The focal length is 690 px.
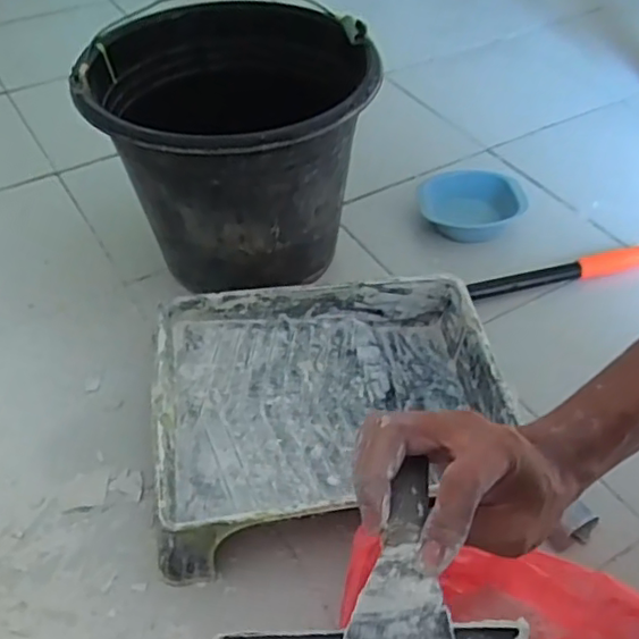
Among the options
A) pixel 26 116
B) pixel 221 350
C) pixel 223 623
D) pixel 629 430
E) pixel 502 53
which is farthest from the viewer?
pixel 502 53

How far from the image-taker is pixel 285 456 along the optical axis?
655 millimetres

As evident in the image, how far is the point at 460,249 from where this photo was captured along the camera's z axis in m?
0.96

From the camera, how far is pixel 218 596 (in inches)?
23.63

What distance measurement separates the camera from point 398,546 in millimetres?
311

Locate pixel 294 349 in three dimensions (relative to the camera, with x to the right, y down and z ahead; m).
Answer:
(-0.027, 0.033, 0.758)

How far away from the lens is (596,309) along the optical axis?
2.874ft

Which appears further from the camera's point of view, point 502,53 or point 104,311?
point 502,53

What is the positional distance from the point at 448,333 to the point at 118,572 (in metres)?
0.43

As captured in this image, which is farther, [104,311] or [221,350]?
[104,311]

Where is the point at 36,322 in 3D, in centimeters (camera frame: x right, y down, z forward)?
(-34.5, 0.5, 85.7)

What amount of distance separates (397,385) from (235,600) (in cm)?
28.5

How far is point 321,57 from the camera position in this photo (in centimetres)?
86.9

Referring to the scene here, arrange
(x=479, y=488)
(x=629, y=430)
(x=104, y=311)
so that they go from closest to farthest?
(x=479, y=488)
(x=629, y=430)
(x=104, y=311)

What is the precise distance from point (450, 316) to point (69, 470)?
0.44 m

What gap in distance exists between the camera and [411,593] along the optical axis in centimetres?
28.1

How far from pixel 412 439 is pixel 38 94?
3.705ft

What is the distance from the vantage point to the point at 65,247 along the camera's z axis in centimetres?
95.3

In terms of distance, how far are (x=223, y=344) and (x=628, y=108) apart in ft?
2.93

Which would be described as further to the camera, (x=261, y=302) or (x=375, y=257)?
(x=375, y=257)

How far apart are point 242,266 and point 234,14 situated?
32.4 cm

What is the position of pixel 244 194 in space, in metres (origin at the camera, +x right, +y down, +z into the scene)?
(-0.077, -0.129, 0.725)

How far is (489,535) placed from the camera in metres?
0.34
